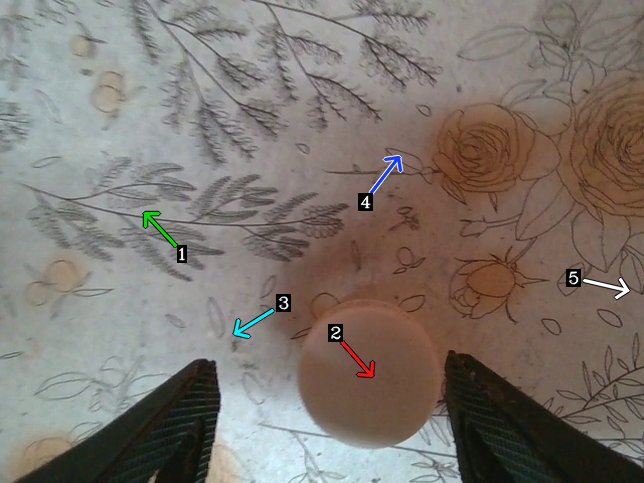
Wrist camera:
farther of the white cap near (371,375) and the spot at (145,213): spot at (145,213)
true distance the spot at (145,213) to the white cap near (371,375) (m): 0.086
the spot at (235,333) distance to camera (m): 0.122
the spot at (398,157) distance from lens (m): 0.116
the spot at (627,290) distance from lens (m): 0.108
